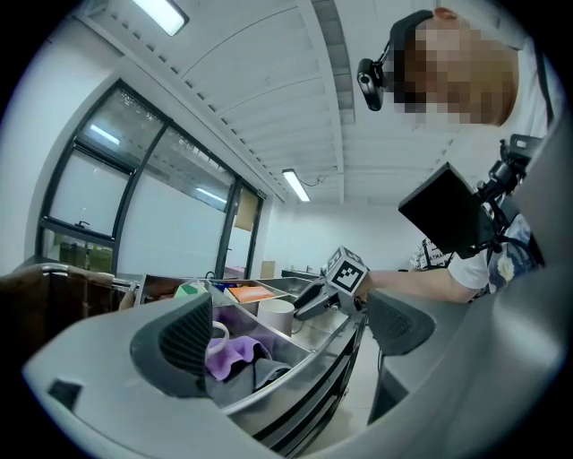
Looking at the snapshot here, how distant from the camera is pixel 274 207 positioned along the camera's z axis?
336.8cm

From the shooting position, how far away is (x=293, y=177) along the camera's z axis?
212.7 cm

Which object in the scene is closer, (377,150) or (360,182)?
(377,150)

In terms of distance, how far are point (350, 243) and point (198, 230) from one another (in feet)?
10.668

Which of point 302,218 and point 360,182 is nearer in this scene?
point 360,182

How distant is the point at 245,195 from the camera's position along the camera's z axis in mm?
2881

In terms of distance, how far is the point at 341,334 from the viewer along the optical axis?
0.233 m

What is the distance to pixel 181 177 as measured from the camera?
5.252 ft

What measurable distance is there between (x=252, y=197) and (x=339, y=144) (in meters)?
2.178

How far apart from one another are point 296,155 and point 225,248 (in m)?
2.175

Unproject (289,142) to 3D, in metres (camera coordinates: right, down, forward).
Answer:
(0.036, -1.380, 1.957)

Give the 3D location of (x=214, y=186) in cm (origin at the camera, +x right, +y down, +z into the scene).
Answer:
(-129.9, -74.8, 218.1)

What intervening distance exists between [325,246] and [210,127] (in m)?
3.351

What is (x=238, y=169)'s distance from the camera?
8.029ft

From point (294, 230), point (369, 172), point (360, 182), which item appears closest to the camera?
point (369, 172)

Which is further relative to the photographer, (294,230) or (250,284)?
(294,230)

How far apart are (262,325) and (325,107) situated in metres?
1.987

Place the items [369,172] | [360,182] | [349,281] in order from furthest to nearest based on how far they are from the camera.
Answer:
[360,182] → [369,172] → [349,281]

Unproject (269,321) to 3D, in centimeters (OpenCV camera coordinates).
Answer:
(-3.8, 20.0, 25.7)

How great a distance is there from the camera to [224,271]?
2.437 meters

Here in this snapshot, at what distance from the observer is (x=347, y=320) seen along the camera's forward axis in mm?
267

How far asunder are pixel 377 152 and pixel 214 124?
2468 mm

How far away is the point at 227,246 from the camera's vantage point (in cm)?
248.3
